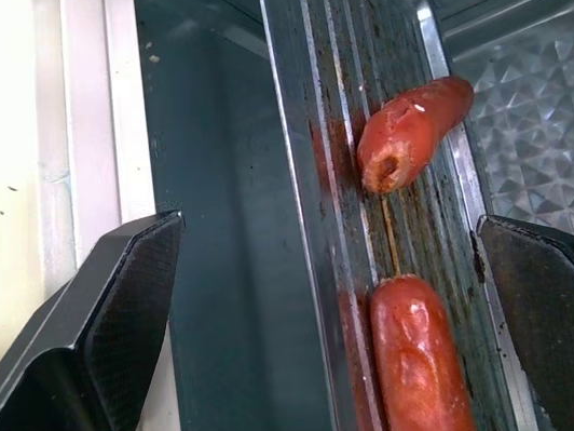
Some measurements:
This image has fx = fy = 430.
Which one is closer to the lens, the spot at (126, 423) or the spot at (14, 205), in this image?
The spot at (126, 423)
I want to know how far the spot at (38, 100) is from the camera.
0.101 meters
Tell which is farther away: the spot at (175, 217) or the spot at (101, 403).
The spot at (175, 217)
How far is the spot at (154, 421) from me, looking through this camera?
0.080 meters
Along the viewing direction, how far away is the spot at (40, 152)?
0.096 meters
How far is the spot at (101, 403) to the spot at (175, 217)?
0.041 meters
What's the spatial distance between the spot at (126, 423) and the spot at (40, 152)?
0.065 meters
